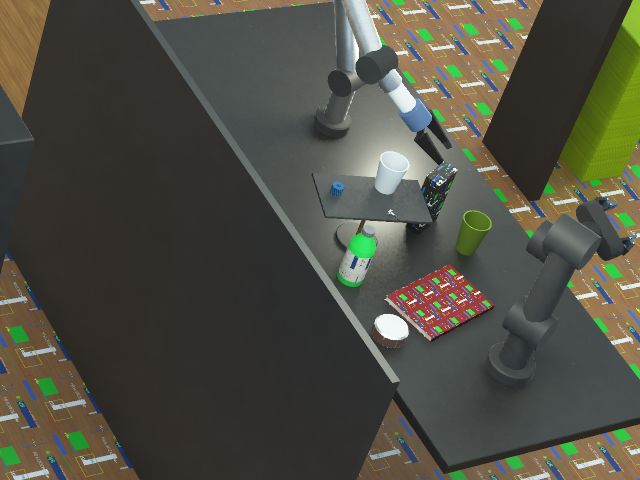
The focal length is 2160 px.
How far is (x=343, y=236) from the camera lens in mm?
5282

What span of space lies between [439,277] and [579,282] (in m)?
1.380

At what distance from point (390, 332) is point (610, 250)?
0.563m

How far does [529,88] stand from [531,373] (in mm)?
1791

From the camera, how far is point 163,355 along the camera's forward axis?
207.26 inches

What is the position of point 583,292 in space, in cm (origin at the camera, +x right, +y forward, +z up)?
(79.5, 651.9, -15.8)

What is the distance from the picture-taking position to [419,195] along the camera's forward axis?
17.282ft

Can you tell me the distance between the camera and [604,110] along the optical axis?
676.2 cm

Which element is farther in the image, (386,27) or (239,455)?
(386,27)

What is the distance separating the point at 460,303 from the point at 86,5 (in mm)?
1177

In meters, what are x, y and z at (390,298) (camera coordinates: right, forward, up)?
(0.168, 5.154, -0.140)

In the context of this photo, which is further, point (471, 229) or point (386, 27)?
point (386, 27)

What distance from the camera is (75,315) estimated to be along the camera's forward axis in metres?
5.650

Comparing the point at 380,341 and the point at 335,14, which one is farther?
the point at 335,14

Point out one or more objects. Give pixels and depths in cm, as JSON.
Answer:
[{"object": "box", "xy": [435, 193], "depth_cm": 528.8}, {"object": "cup", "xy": [472, 232], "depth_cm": 531.3}]

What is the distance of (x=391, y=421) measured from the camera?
588.5 centimetres

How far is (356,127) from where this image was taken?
5629mm

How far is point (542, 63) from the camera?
6.603 m
